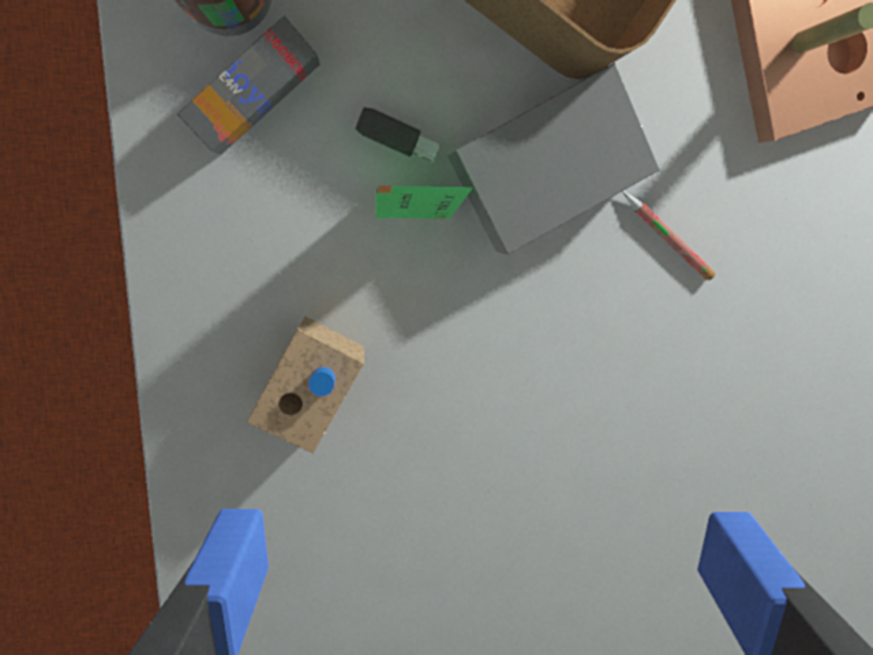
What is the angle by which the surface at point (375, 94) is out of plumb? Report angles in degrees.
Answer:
Roughly 90 deg.
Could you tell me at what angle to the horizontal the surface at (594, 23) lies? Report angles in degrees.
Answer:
Roughly 0 deg.
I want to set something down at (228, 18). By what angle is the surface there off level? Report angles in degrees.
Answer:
Roughly 90 deg.
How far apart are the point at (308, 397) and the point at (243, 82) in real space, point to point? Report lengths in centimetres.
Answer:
Roughly 20cm.
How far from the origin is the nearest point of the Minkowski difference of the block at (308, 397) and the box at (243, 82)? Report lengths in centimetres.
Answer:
Roughly 12cm.
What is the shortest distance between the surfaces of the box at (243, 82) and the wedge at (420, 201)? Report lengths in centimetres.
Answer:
Roughly 8cm.
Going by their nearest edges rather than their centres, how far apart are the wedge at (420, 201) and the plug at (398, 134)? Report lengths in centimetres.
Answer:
Roughly 2cm.
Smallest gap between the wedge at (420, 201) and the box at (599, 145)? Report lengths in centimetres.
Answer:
Roughly 1cm.
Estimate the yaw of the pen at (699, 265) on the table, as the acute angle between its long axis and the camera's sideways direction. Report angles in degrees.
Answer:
Roughly 40 deg.
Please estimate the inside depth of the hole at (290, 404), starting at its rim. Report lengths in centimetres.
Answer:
Roughly 2cm.
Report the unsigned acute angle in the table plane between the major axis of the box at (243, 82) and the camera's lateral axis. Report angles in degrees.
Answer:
Roughly 41 deg.
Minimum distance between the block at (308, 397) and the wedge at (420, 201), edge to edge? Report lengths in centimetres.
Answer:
Roughly 8cm.
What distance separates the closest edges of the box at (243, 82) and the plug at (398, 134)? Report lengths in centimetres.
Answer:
Roughly 4cm.
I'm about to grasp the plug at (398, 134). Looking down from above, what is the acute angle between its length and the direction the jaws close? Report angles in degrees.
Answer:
Roughly 22 deg.
